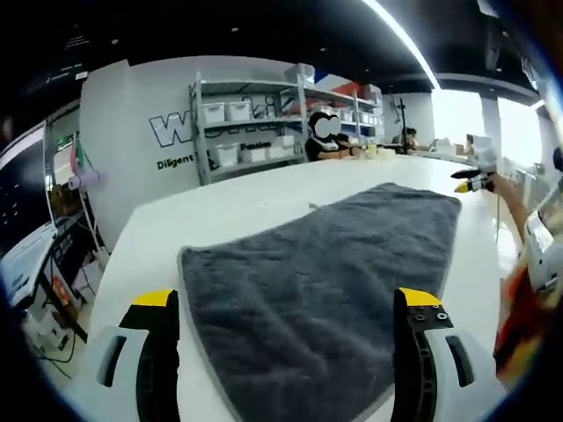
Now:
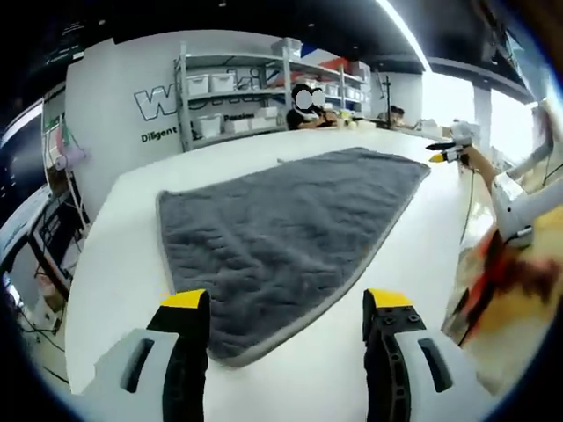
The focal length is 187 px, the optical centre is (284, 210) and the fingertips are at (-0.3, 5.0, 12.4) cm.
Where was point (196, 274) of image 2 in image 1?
[246, 372]
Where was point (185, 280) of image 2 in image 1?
[233, 377]
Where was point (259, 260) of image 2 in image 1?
[319, 355]
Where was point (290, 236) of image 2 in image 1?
[347, 319]
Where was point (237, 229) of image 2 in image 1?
[285, 309]
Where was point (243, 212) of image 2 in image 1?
[287, 283]
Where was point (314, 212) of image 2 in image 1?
[367, 282]
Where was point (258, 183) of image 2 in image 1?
[295, 239]
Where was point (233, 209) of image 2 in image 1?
[275, 279]
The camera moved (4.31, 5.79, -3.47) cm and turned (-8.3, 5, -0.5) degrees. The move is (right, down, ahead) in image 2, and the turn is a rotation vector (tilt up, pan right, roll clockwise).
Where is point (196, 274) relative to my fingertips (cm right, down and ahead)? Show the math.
In image 1: (246, 372)
Lens distortion: too large to triangulate
Depth by eye ≈ 16.7 cm
Right of the camera ≈ -9.0 cm
Down from the camera ≈ 6.5 cm
From the fingertips = (right, down, depth) - fingertips = (-9.0, 6.5, 16.7) - (-0.3, 5.0, 12.4) = (-8.7, 1.5, 4.3) cm
Between the fingers? no
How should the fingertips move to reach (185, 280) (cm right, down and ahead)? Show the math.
In image 1: (233, 377)
Lens distortion: too large to triangulate
Depth by eye ≈ 16.0 cm
Right of the camera ≈ -10.1 cm
Down from the camera ≈ 7.0 cm
From the fingertips = (right, down, depth) - fingertips = (-10.1, 7.0, 16.0) - (-0.3, 5.0, 12.4) = (-9.8, 2.0, 3.6) cm
Between the fingers? no
